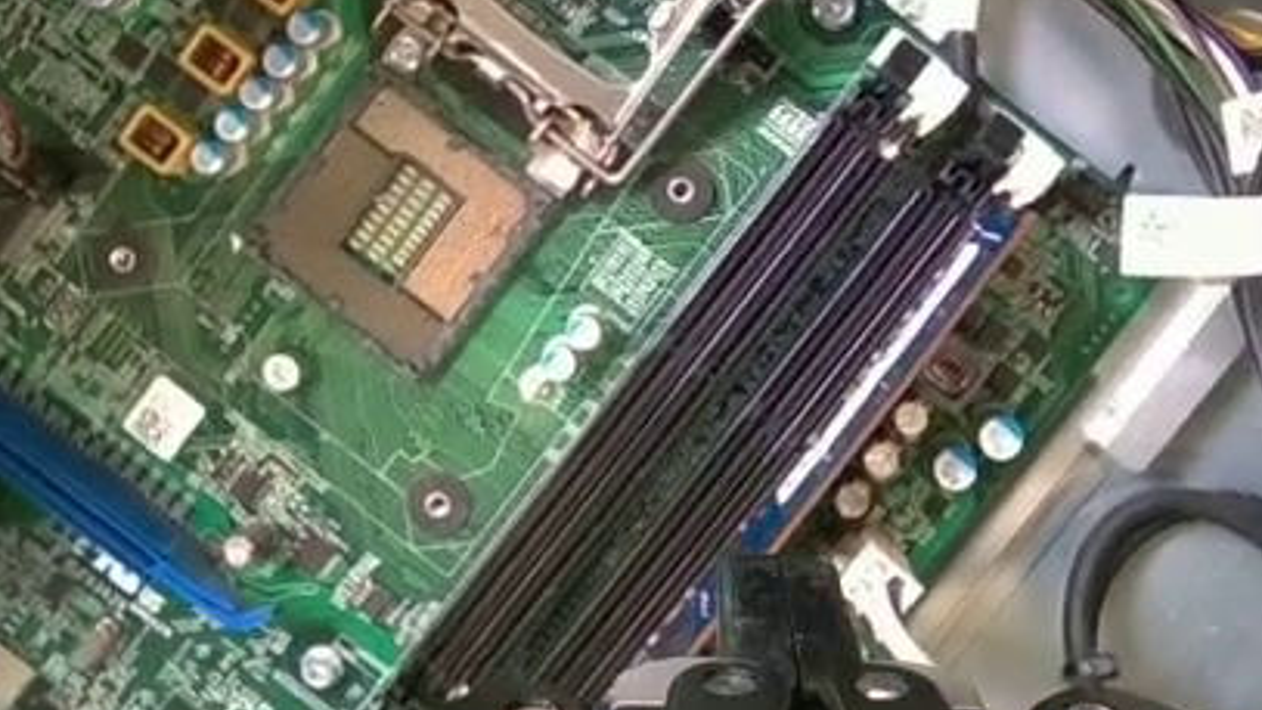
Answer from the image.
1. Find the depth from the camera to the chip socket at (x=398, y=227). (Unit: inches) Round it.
9 in
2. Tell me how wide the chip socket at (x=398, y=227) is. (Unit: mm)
39 mm
